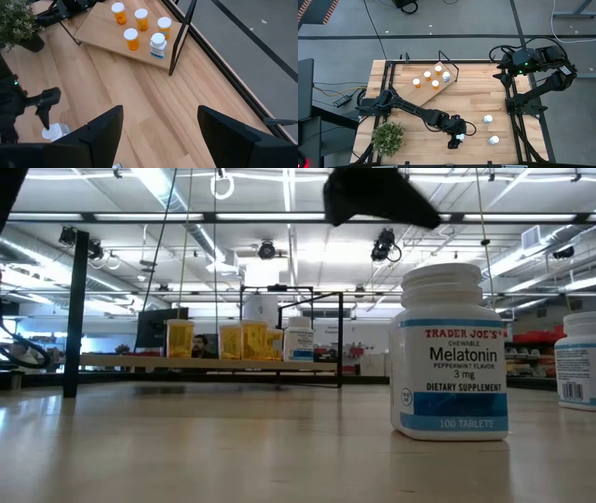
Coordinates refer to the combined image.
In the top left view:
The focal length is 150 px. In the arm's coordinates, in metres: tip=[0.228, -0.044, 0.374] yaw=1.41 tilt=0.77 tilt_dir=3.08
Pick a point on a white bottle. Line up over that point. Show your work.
White bottle: at (158, 46)
Spot straight below the gripper: (163, 141)
Error right in the image ≈ -0.005 m
Error up in the image ≈ 0.262 m
Image right, in the arm's axes = (cos(yaw), sin(yaw)) = (cos(1.41), sin(1.41)) = (0.160, 0.987)
Image up, in the arm's axes = (-sin(yaw), cos(yaw)) = (-0.987, 0.160)
Move = error right × image right + error up × image up = -0.005 × (0.160, 0.987) + 0.262 × (-0.987, 0.160) = (-0.259, 0.037) m
Goal = tip + move = (0.228, -0.044) + (-0.259, 0.037) = (-0.031, -0.007) m
Distance to move = √((-0.259)² + 0.037²) = 0.262 m
Lined up before the move (within 0.02 m)? 0.262 ≥ 0.02, so no
